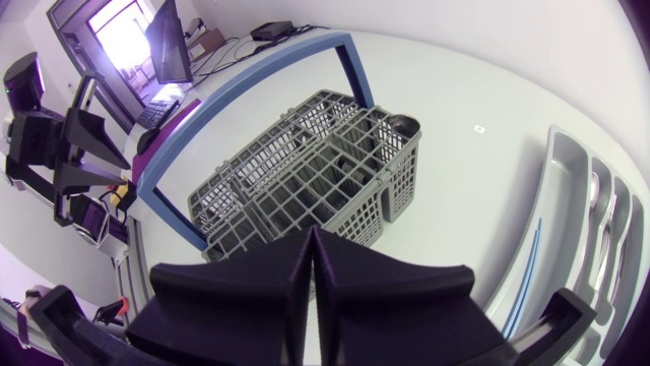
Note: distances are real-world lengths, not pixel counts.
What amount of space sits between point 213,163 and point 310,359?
415 millimetres

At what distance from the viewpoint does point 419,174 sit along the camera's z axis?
0.301 m

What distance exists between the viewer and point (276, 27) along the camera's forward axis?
861mm

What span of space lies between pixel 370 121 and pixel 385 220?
12.8 centimetres

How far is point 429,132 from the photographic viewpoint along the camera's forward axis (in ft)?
1.116

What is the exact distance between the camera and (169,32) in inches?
25.93

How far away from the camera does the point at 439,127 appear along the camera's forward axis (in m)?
0.340

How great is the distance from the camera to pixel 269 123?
48.8 cm

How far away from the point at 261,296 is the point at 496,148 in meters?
0.383

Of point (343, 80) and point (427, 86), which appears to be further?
point (343, 80)

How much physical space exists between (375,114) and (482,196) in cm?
18.7

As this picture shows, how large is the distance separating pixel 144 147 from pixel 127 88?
3.909m

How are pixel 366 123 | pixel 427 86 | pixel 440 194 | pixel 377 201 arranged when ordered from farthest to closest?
pixel 427 86, pixel 440 194, pixel 366 123, pixel 377 201

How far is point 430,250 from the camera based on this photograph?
9.28 inches

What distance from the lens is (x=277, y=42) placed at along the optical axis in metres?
0.846

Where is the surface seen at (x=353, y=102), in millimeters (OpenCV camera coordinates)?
(41, -75, 240)

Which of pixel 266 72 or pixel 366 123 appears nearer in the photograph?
pixel 266 72

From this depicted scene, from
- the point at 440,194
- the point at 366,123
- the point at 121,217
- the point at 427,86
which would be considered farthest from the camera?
the point at 121,217

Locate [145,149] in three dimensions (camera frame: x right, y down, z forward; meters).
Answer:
(-0.606, -0.077, 0.661)

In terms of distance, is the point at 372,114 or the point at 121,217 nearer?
the point at 372,114

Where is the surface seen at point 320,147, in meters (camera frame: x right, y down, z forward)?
(0.004, -0.022, 0.214)

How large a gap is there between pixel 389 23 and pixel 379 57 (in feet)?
0.582

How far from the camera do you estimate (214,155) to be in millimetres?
484
